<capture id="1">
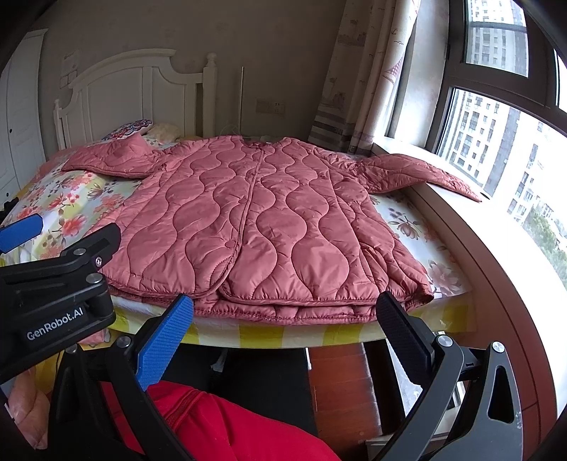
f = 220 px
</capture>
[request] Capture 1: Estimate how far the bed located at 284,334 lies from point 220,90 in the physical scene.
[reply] About 54.6 inches
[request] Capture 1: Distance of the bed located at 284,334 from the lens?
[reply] About 10.5 inches
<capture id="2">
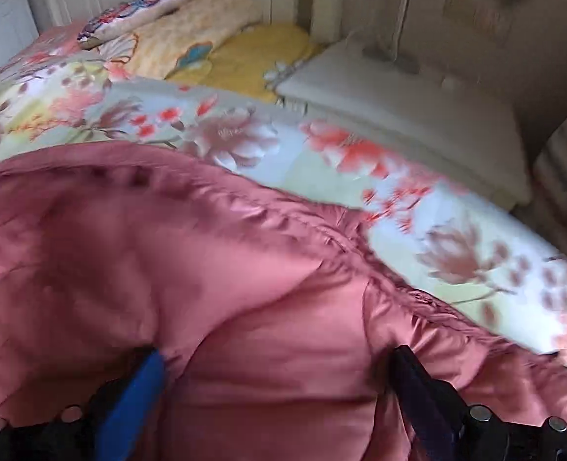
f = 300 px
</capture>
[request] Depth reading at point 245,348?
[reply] About 4.5 inches
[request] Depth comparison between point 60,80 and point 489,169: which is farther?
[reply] Point 489,169
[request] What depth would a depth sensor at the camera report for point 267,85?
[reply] About 22.9 inches
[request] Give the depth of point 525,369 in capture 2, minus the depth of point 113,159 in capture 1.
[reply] -12.5 inches
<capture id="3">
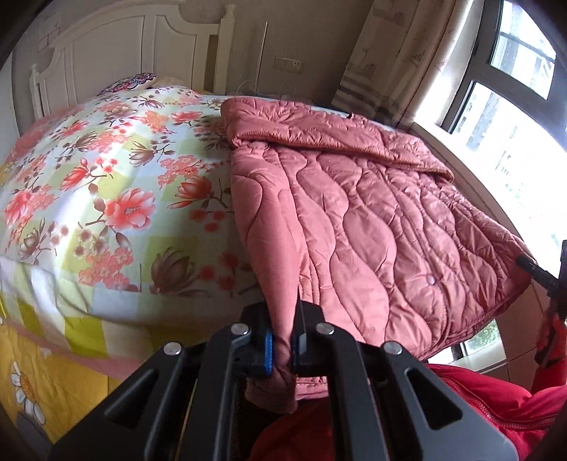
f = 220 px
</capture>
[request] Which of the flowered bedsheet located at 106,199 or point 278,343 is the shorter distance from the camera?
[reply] Point 278,343
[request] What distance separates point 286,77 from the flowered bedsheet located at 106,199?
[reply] About 49.1 inches
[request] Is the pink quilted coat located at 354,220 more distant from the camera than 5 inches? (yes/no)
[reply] Yes
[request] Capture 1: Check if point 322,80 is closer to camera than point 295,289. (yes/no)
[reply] No
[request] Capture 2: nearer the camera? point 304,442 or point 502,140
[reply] Point 304,442
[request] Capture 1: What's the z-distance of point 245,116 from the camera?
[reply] About 48.7 inches
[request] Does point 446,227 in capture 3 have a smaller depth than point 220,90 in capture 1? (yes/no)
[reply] Yes
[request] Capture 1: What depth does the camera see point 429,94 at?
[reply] About 28.2 inches
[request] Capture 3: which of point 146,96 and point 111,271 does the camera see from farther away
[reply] Point 146,96
